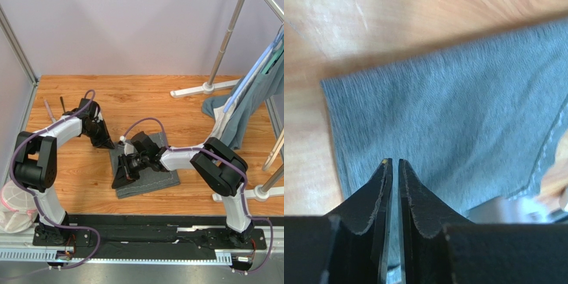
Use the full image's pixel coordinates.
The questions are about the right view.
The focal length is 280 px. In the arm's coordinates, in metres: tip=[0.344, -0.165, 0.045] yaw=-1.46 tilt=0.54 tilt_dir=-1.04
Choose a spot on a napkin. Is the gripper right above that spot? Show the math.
Napkin: pixel (480, 115)
Going straight down, the gripper lands at: (367, 129)
Gap right in the image ≈ 0.095 m
Gap up in the image ≈ -0.020 m (as if seen from straight overhead; perspective puts the point's pixel above the landing spot)
Image right, in the arm's axes = (cos(yaw), sin(yaw)) = (cos(-1.46), sin(-1.46)) = (0.111, -0.994)
Image up, in the arm's axes = (-sin(yaw), cos(yaw)) = (0.994, 0.111)
Move = gap right × image right + gap up × image up = 0.095 × (0.111, -0.994) + (-0.020) × (0.994, 0.111) = (-0.009, -0.097) m
Target = tip + move = (0.344, -0.165) + (-0.009, -0.097) = (0.335, -0.262) m
Distance to move = √((-0.009)² + (-0.097)²) = 0.097 m
Lined up (within 0.02 m)? 0.097 ≥ 0.02, so no
